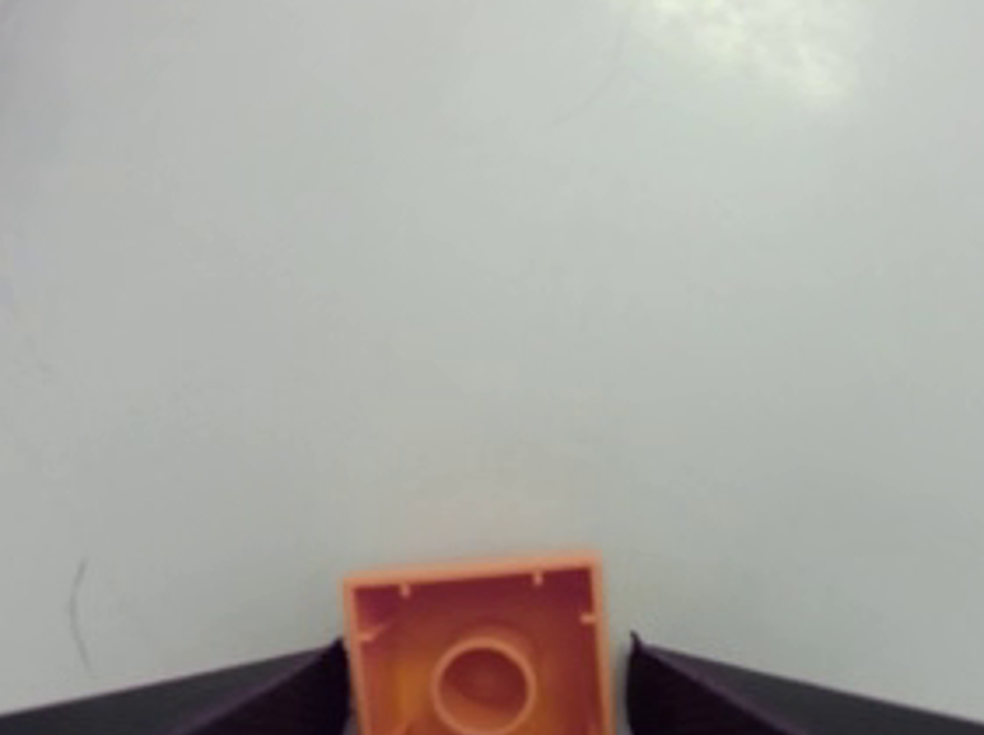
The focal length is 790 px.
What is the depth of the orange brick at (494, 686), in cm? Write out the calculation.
Real size ≈ 3.1 cm
Edge pixels: (355, 698), (607, 677)
Size in pixels = √((607 − 355)² + (698 − 677)²) = 253 px
Depth = focal length × real size / size in pixels = 790 × 3.1 / 253 = 9.7 cm
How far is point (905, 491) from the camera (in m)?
0.111
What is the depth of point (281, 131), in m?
0.122
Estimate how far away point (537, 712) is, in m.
0.098
